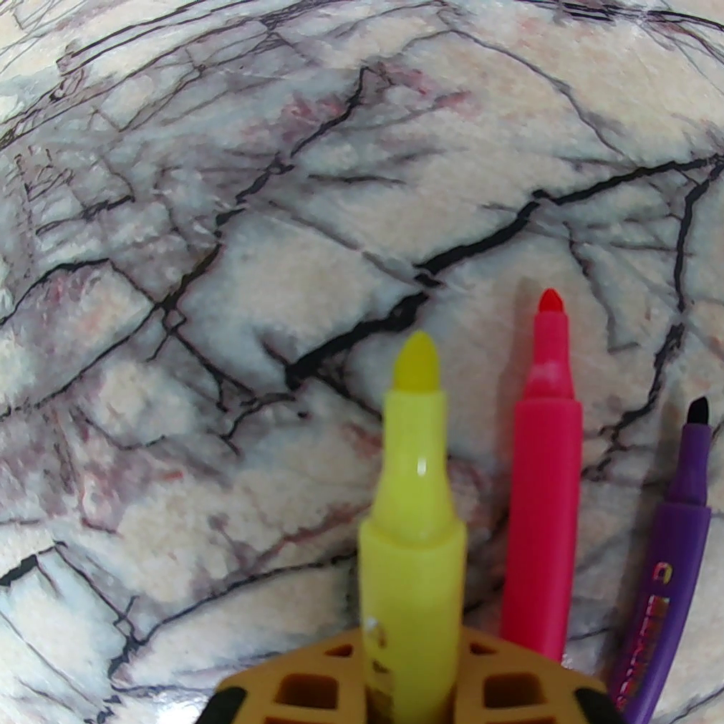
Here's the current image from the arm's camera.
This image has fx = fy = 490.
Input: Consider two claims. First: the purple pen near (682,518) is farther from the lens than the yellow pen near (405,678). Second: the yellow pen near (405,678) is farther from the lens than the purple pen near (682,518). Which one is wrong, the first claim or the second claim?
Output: the second claim
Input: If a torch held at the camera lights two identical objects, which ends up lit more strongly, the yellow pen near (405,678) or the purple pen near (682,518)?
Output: the yellow pen
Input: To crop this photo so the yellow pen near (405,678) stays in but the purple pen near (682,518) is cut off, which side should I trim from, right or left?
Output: right
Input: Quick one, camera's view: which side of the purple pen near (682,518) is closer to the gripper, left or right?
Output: left
